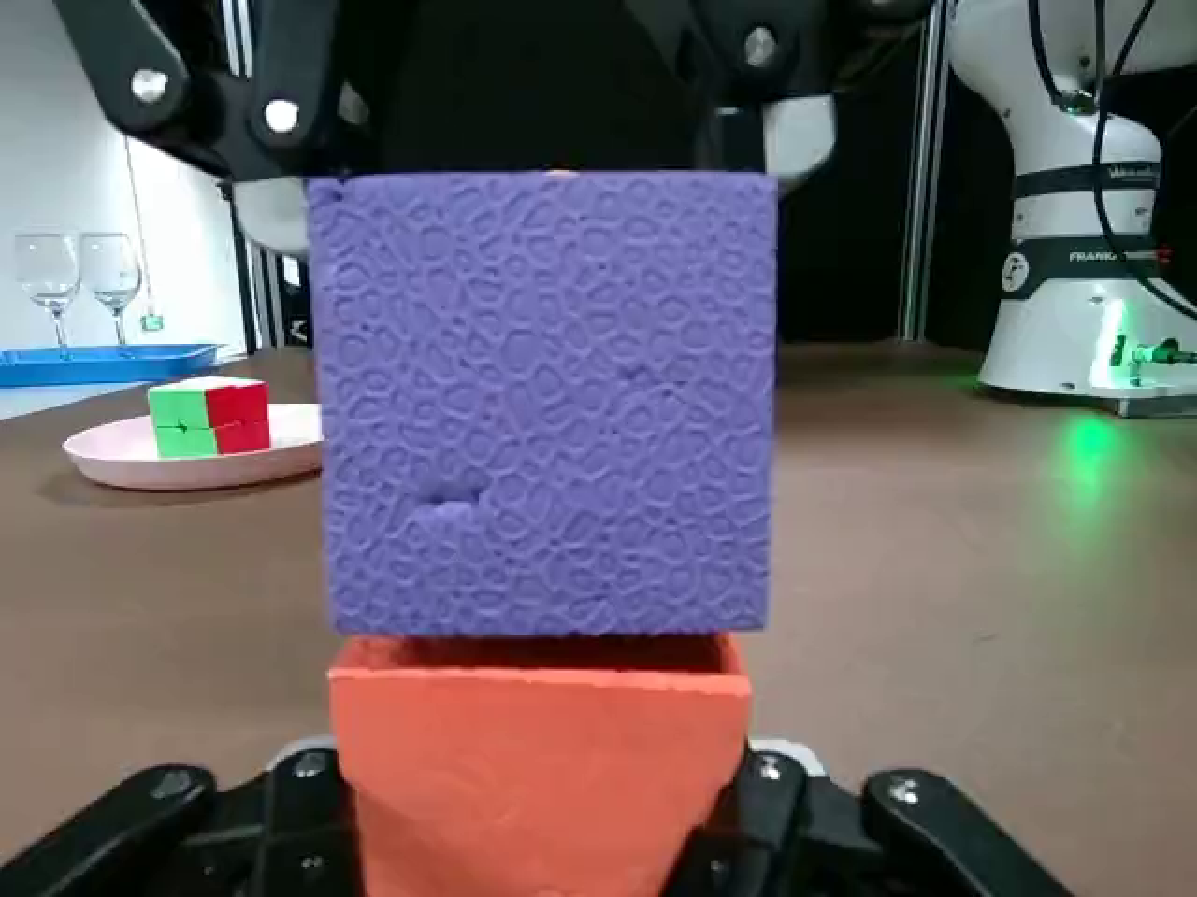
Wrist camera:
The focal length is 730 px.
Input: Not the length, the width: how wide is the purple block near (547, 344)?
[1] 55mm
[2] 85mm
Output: [1]
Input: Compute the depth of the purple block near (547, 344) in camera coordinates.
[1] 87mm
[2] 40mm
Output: [1]
